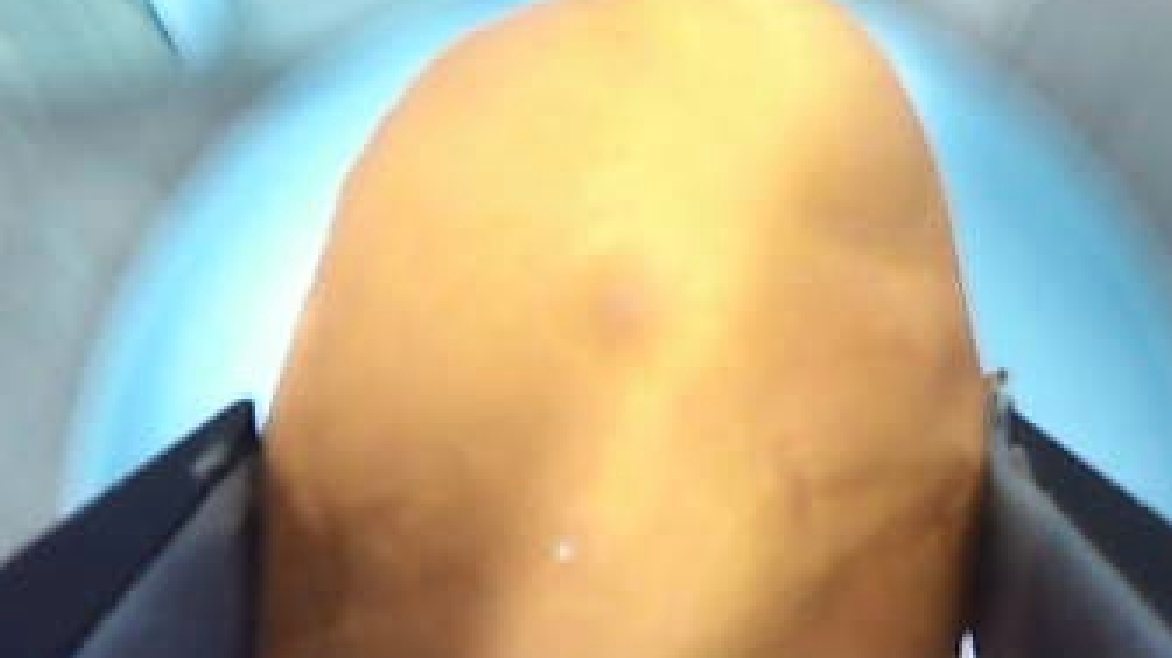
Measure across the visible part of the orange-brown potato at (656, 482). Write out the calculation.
Physical size ≈ 5.2 cm
Opposite edges: (271, 450), (975, 510)
Apparent size = sqrt((975 - 271)^2 + (510 - 450)^2) = 707 px
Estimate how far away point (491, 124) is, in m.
0.116
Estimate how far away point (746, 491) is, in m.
0.099
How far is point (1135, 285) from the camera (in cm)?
28.9
